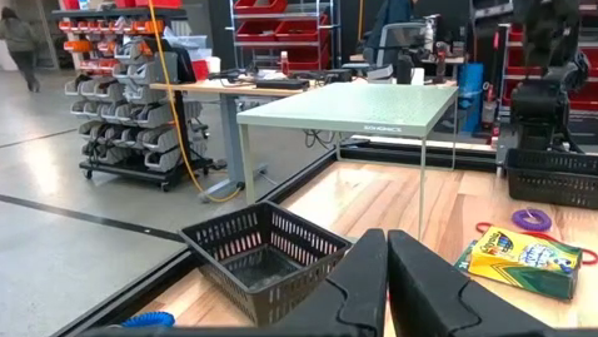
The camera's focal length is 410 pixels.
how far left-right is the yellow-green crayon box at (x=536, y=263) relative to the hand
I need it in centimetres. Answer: 17.3 to the right
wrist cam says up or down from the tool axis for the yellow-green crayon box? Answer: down
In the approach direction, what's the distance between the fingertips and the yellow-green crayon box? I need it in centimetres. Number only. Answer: 25.3
